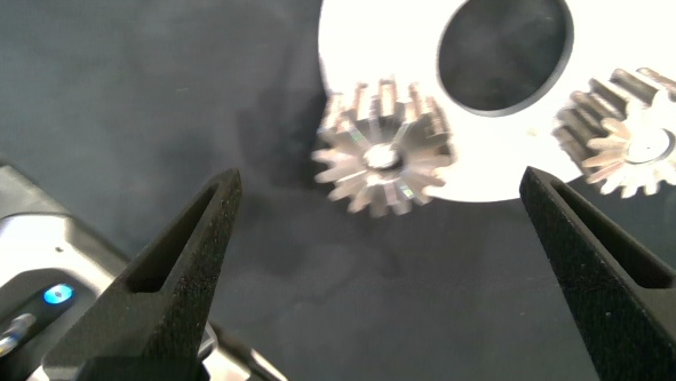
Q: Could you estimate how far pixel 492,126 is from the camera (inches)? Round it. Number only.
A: 6
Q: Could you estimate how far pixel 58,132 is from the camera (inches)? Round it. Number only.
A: 8
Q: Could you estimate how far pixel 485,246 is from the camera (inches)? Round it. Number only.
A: 8
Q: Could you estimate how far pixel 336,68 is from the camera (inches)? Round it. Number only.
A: 6
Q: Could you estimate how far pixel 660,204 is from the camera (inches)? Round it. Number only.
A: 7
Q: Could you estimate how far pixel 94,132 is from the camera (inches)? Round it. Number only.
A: 8
